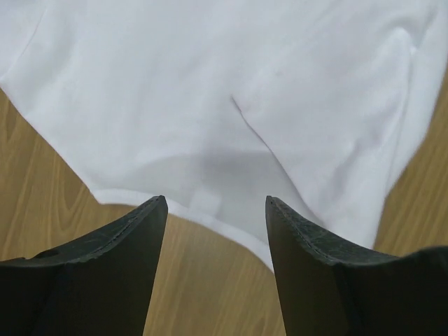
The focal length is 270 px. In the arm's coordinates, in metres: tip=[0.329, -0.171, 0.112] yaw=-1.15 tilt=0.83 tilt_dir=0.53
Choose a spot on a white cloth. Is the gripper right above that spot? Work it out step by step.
White cloth: at (217, 105)
Where the gripper would land: (231, 183)
Error right in the image ≈ -0.013 m
Error up in the image ≈ 0.068 m
Image right, in the arm's axes = (cos(yaw), sin(yaw)) = (cos(-1.15), sin(-1.15)) = (0.408, -0.913)
Image up, in the arm's axes = (-sin(yaw), cos(yaw)) = (0.913, 0.408)
Move = error right × image right + error up × image up = -0.013 × (0.408, -0.913) + 0.068 × (0.913, 0.408) = (0.057, 0.040) m
Goal = tip + move = (0.329, -0.171) + (0.057, 0.040) = (0.386, -0.131) m
Length of the move = √(0.057² + 0.040²) = 0.070 m
Lined up (within 0.02 m)? 0.070 ≥ 0.02, so no
